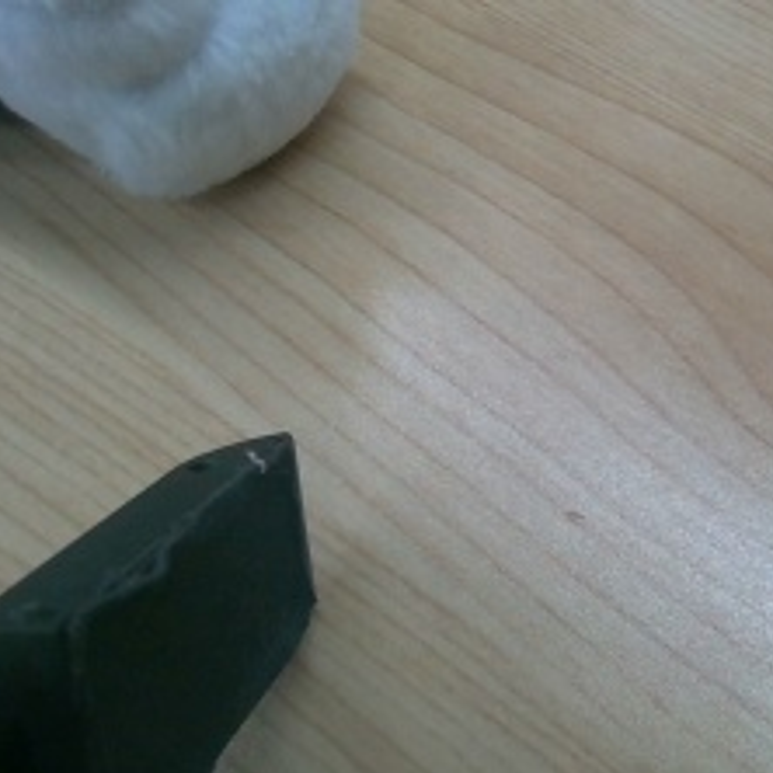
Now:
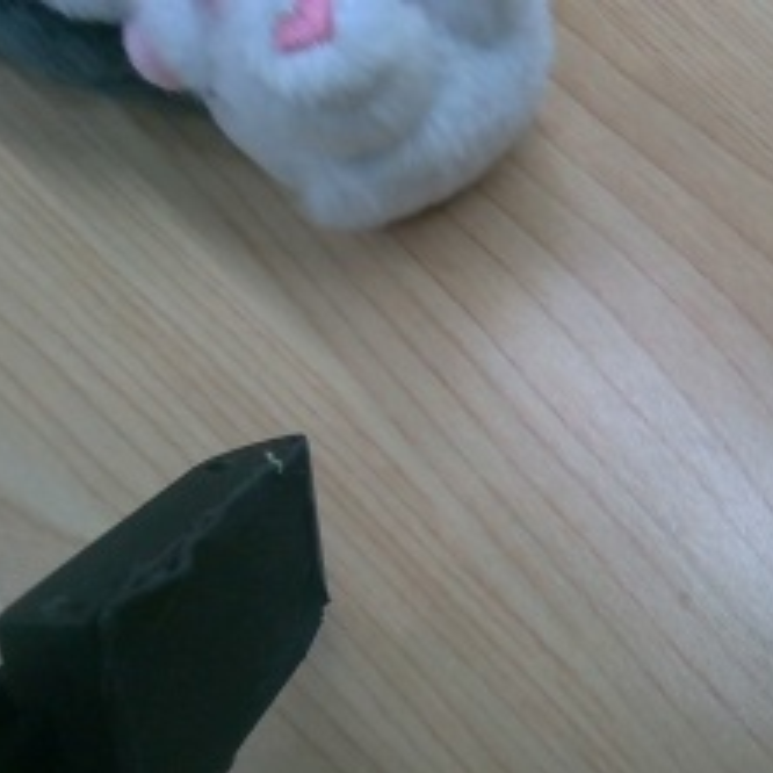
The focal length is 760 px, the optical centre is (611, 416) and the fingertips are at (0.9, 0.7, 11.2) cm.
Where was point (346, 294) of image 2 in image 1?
[174, 270]
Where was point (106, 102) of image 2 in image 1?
out of view
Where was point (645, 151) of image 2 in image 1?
[483, 94]
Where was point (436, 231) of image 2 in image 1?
[269, 198]
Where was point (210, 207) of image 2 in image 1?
[22, 210]
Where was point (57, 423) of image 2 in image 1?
out of view
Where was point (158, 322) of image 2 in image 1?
out of view
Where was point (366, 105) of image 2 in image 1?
[123, 9]
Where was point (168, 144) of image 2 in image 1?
out of view
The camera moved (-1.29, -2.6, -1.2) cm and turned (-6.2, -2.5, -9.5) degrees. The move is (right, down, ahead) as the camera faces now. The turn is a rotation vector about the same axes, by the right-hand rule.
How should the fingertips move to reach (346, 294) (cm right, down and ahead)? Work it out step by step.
Same point in image 1: (174, 270)
Lens distortion: small
Without the rotation = (174, 270) rotated by (6.2, 2.5, 9.5) degrees = (241, 118)
Parallax in y = 118 - 294 = -176 px
Pixels from centre = 118 - 416 = -298 px
Depth = (focal length · move down - pixels from centre · move ahead) / parallax = (760 · (-2.6) - (-298) · (-1.2)) / (-176) = (-1976 - 357.6) / (-176) = -2333.6 / (-176) = 13.3 cm
Right of the camera = (x - centre x) · depth / focal length = (346 - 611) · 13.3 / 760 = -4.6 cm
Down from the camera = (y - centre y) · depth / focal length = (294 - 416) · 13.3 / 760 = -2.1 cm
Offset = (right, down, depth) - fingertips = (-4.6, -2.1, 13.3) - (0.9, 0.7, 11.2) = (-5.5, -2.8, 2.1) cm
Between the fingers? no
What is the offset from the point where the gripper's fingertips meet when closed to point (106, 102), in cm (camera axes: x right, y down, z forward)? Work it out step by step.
Same point in image 1: out of view, so can't triangulate
Depth by eye ≈ 14.5 cm
Right of the camera ≈ -9.8 cm
Down from the camera ≈ -6.1 cm
Offset = (right, down, depth) - fingertips = (-9.8, -6.1, 14.5) - (0.9, 0.7, 11.2) = (-10.7, -6.8, 3.3) cm
Between the fingers? no
